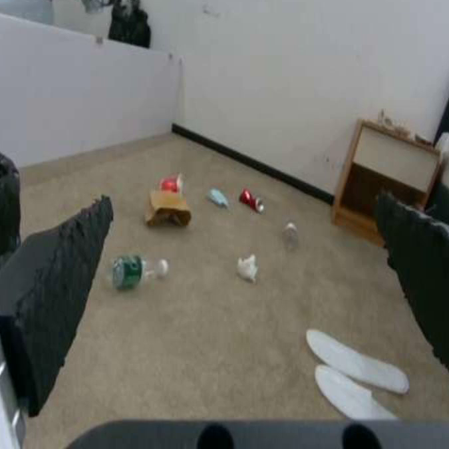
### What is the real-world size of the bottle at column 130, row 270 at its longest (centimeters)? Tell me briefly.
close to 17.0 cm

### depth of the bottle at column 130, row 270
(in centimeters) Tell me briefly.
Estimated at 84.0 cm.

